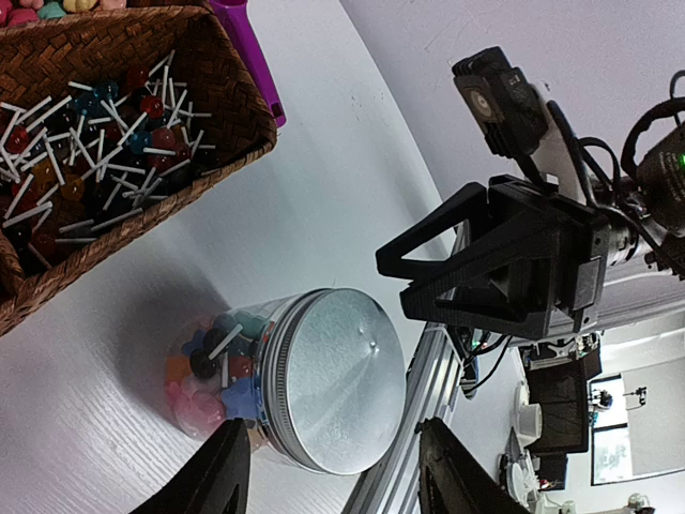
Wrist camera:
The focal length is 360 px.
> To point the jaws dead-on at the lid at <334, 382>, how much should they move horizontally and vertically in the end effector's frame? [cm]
Move the gripper 0.1 centimeters to the right and 2.1 centimeters down.
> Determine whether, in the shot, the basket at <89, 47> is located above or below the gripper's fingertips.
The basket at <89, 47> appears above the gripper's fingertips in the shot.
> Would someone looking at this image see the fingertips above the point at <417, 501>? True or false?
True.
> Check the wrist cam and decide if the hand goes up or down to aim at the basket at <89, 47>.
The answer is up.
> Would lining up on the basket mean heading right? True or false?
False.
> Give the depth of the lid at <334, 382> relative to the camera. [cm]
I'd estimate 14.0 centimeters.
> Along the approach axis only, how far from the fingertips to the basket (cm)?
Roughly 9.8 centimeters ahead of the tips.
